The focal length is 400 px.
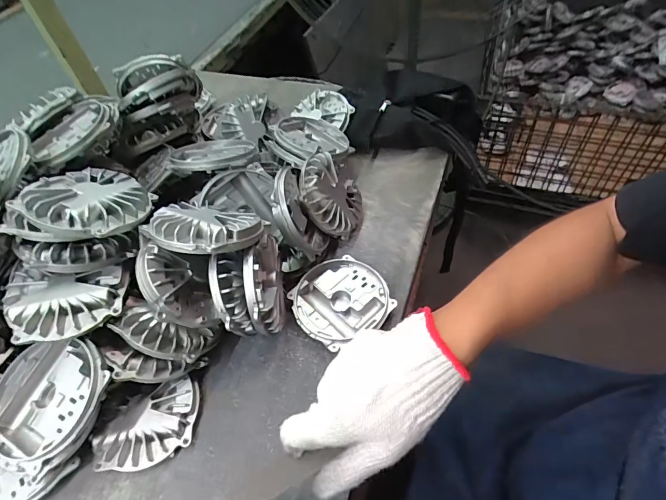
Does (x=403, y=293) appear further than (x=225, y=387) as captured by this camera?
Yes

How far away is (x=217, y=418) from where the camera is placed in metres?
0.408

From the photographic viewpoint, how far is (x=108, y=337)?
15.54 inches

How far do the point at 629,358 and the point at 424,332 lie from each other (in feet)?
1.859

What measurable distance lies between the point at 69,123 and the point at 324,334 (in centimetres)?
38.8

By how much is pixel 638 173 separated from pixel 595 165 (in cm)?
12.3

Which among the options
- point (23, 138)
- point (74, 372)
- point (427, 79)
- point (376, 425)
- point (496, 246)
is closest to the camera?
point (376, 425)

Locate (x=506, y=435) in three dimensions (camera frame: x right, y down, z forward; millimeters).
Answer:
(208, 222, 476)

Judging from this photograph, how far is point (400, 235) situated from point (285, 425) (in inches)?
11.70

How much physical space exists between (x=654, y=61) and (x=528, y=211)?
1012mm

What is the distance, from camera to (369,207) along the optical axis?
1.887 feet

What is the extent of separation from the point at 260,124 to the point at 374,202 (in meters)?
0.219

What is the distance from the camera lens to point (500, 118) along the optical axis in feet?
4.417

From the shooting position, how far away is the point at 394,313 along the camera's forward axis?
46.4 centimetres

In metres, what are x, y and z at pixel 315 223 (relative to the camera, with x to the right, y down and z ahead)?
(-0.022, -0.033, 0.496)

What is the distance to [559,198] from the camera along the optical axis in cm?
145.5

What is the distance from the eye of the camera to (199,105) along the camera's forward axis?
2.532 feet

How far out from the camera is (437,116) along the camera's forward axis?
64.2 cm

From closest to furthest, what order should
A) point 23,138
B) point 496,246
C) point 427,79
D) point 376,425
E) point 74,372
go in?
point 376,425 < point 74,372 < point 23,138 < point 427,79 < point 496,246

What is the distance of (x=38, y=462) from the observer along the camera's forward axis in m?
0.331

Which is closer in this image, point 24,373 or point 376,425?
point 376,425

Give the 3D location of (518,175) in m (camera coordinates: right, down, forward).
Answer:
(0.671, -0.269, 1.436)
